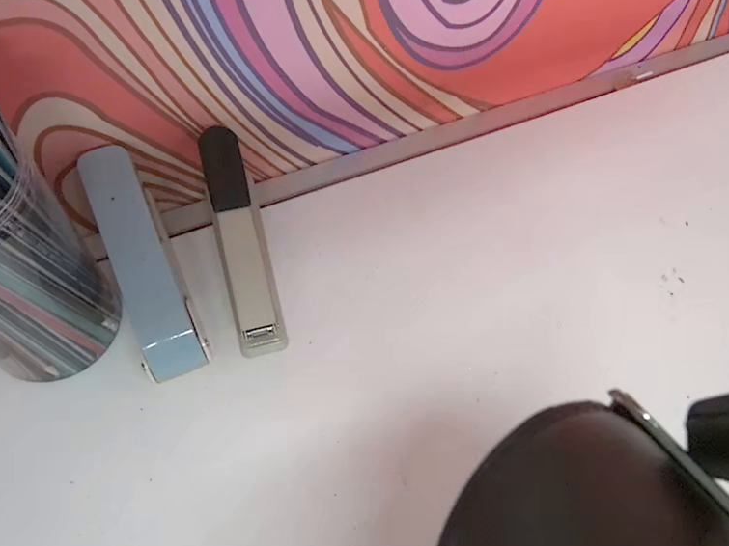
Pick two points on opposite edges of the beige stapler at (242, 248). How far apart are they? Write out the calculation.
Real span ~ 15.4 cm
Opposite edges: (215, 127), (265, 350)
Apparent span = sqrt((265 - 215)**2 + (350 - 127)**2) = 229 px
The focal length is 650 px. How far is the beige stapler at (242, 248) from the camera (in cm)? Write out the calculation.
Depth = focal length * real span / apparent span = 650 * 15.4 / 229 = 43.7 cm
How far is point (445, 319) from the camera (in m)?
0.487
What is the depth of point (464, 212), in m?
0.530
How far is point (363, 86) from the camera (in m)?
0.517
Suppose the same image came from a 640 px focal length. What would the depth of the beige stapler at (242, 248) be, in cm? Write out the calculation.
Depth = focal length * real span / apparent span = 640 * 15.4 / 229 = 43.0 cm
